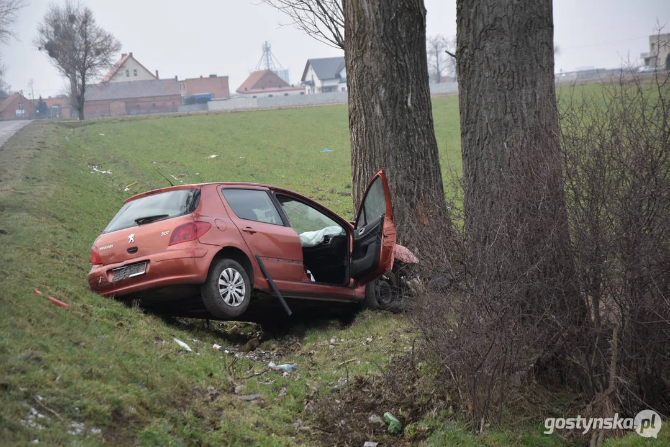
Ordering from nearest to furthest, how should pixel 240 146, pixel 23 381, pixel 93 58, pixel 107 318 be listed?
pixel 23 381, pixel 107 318, pixel 240 146, pixel 93 58

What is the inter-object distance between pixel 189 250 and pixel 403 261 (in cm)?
268

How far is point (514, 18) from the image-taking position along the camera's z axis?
23.7 feet

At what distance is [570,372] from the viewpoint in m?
6.00

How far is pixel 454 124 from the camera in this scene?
42031 mm

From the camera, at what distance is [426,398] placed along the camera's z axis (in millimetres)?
6109

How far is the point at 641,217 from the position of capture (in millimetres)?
5285

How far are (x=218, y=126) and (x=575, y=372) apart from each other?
139ft

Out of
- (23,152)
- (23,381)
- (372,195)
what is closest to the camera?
(23,381)

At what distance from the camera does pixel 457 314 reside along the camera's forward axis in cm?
570

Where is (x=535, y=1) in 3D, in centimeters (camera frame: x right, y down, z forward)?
(206, -228, 723)

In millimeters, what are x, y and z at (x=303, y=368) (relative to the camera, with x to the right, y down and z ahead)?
(-325, 1488, 7227)

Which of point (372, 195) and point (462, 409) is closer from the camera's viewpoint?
point (462, 409)

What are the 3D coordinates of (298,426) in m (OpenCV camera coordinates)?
(-0.30, 1.67, 5.80)

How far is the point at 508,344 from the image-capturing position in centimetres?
550

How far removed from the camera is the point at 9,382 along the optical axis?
14.4ft

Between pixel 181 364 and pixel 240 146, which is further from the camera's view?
pixel 240 146

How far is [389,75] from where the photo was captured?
10.3 m

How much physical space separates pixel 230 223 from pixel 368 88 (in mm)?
3794

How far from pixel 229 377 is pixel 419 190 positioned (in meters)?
4.71

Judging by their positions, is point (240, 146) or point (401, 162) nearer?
point (401, 162)

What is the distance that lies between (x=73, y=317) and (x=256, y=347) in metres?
2.34

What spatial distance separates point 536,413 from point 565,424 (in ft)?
0.88
